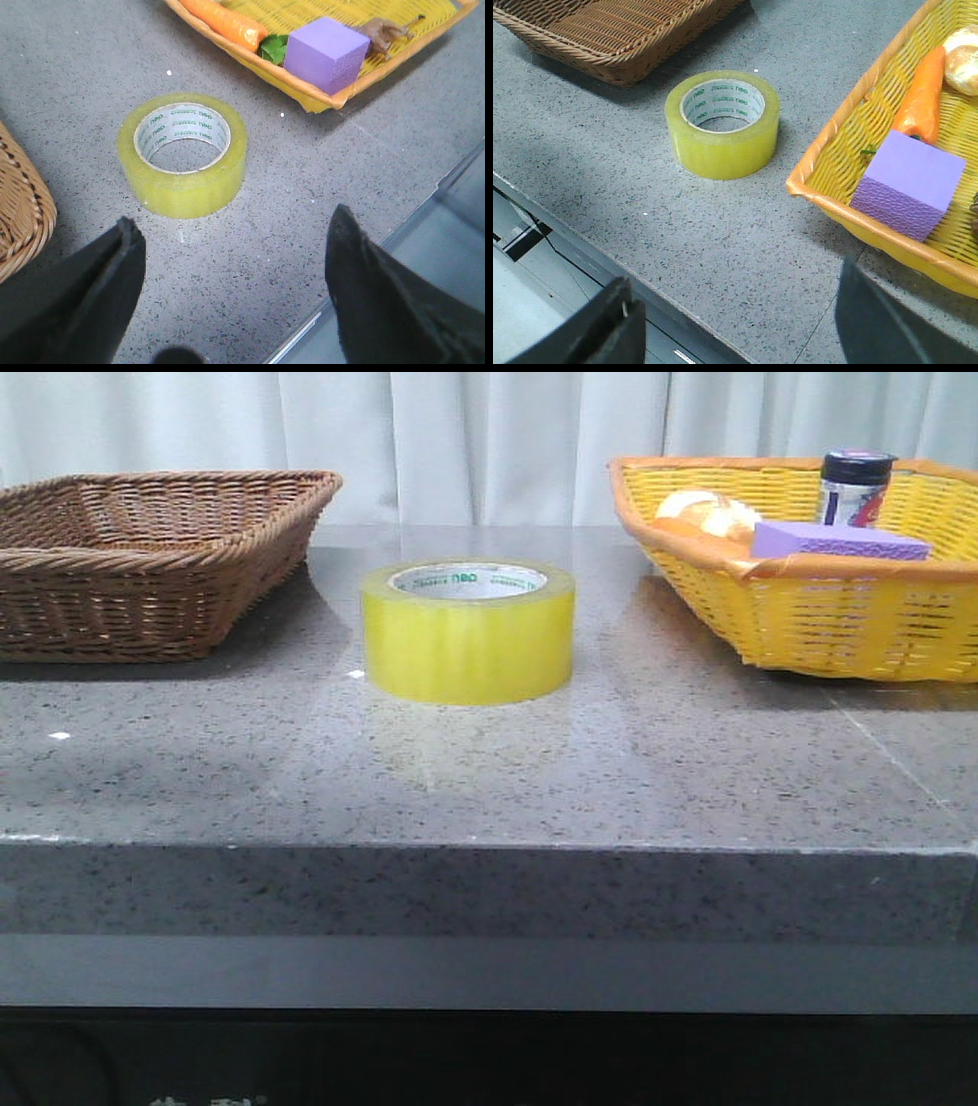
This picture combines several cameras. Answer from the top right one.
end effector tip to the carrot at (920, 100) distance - 34.4 centimetres
